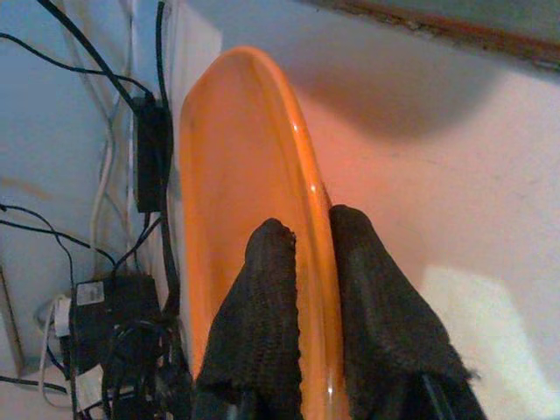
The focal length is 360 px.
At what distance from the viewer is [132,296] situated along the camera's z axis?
499mm

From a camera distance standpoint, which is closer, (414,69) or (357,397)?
(357,397)

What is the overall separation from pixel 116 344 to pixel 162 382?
67 mm

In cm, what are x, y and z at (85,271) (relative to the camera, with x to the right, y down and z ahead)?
(-29.2, 9.1, 52.3)

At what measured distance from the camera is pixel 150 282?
20.52 inches

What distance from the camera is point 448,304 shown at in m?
0.095

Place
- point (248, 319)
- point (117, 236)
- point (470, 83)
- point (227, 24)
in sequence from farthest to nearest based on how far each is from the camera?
point (117, 236)
point (227, 24)
point (470, 83)
point (248, 319)

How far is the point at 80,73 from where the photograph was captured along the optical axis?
0.369 meters

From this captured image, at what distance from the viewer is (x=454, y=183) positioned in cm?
9.2

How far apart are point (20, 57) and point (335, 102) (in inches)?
14.31

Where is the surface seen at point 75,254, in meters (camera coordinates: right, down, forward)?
(-0.294, 0.062, 0.501)

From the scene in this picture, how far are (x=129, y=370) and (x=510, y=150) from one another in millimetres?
452

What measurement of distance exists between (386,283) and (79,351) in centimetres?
52.0

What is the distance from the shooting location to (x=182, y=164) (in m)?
0.259

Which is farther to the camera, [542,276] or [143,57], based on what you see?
[143,57]

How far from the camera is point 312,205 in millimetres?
92

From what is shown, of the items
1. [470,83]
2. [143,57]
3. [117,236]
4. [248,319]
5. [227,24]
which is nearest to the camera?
[248,319]

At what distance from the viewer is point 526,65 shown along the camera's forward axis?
0.241ft

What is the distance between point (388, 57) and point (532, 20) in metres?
0.039

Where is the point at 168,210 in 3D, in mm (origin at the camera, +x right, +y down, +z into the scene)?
(-132, 0, 411)

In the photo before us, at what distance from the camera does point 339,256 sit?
0.270 feet

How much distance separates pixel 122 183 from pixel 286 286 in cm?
44.9

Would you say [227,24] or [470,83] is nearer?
[470,83]
